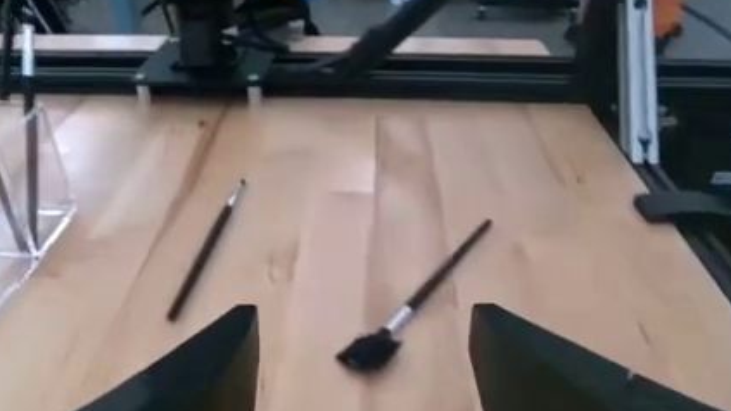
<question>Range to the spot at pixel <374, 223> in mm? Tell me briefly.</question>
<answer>369 mm from the camera.</answer>
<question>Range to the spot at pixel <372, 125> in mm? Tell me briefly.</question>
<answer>490 mm from the camera.</answer>
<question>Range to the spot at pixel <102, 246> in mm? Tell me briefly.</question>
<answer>339 mm from the camera.</answer>
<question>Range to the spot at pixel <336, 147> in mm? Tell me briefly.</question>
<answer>455 mm from the camera.</answer>
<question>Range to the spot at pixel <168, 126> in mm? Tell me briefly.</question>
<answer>478 mm from the camera.</answer>
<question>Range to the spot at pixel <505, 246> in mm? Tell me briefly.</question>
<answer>354 mm from the camera.</answer>
